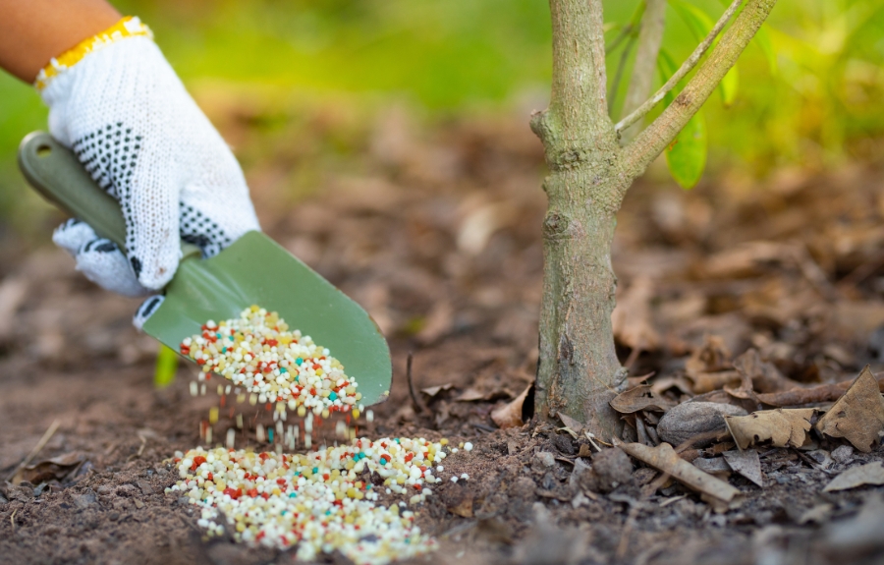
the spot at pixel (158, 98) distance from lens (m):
0.610
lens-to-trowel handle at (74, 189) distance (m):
0.617
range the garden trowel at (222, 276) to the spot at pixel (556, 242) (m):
0.223
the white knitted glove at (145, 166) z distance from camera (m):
0.598
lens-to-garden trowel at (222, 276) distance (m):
0.627
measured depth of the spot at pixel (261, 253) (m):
0.628
